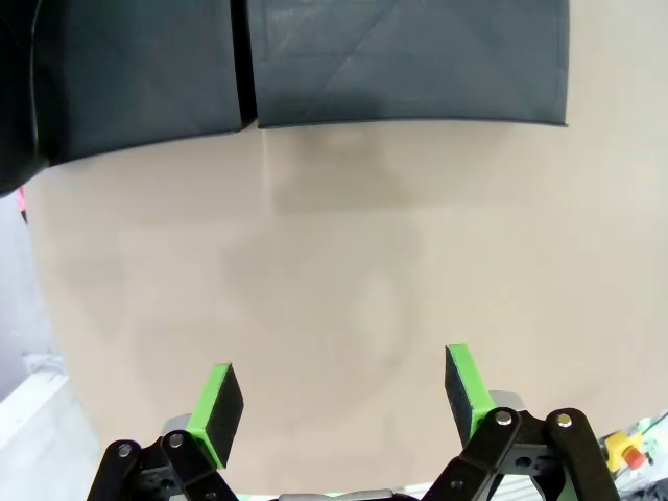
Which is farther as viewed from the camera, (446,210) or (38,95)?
(446,210)

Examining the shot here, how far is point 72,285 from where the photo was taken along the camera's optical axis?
0.309 metres

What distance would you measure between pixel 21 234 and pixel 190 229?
1473 millimetres

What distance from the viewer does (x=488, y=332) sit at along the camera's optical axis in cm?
33.1

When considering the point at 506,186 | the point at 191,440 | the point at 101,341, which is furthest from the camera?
the point at 101,341

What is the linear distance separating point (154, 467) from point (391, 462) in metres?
0.349

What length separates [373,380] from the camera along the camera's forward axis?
34.0 cm

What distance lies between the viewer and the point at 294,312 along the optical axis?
1.051 feet

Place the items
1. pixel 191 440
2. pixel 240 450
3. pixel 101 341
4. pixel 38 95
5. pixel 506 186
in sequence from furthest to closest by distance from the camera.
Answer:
pixel 240 450
pixel 101 341
pixel 506 186
pixel 38 95
pixel 191 440

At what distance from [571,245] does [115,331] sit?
0.446m

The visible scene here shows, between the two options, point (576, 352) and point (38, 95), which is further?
point (576, 352)

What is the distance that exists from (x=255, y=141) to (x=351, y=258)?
12.1 cm

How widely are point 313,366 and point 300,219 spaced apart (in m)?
0.134

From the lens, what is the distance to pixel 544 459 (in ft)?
0.268

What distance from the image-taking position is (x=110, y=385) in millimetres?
338

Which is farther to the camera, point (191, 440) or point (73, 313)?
point (73, 313)

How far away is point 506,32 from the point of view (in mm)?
196

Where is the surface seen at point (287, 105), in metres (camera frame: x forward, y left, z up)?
(0.219, 0.029, 0.092)

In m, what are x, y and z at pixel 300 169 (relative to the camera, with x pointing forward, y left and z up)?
(0.290, 0.027, 0.068)

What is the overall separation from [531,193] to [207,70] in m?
0.274

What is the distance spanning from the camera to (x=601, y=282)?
1.058ft

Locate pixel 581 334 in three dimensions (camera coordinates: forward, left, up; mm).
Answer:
(337, -261, -83)

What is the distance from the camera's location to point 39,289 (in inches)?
48.93
